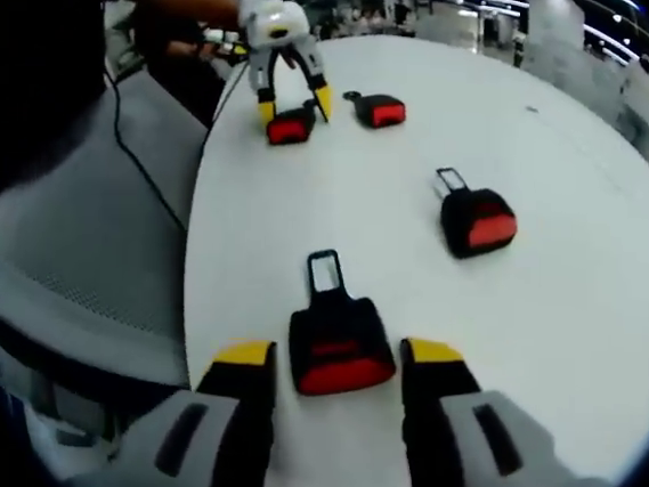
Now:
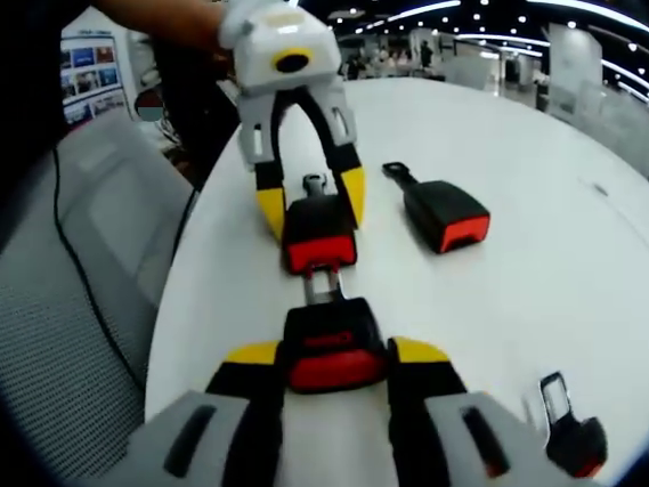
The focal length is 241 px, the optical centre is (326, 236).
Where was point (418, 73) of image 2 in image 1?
[391, 31]
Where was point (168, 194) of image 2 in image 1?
[188, 127]
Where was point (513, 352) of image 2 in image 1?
[424, 167]
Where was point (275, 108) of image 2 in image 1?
[271, 58]
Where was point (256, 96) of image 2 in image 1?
[259, 51]
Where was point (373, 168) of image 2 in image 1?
[337, 96]
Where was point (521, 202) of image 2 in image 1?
[445, 108]
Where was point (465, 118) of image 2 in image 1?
[419, 63]
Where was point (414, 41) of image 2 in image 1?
[388, 0]
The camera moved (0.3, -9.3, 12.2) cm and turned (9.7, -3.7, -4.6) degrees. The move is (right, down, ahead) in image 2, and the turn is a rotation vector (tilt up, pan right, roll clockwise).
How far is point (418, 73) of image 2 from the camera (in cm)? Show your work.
Match in image 1: (391, 31)
Lens distortion: too large to triangulate
Depth ≈ 409.2 cm
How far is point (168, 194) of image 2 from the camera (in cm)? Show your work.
Match in image 1: (188, 127)
Lens distortion: too large to triangulate
Depth ≈ 26.8 cm
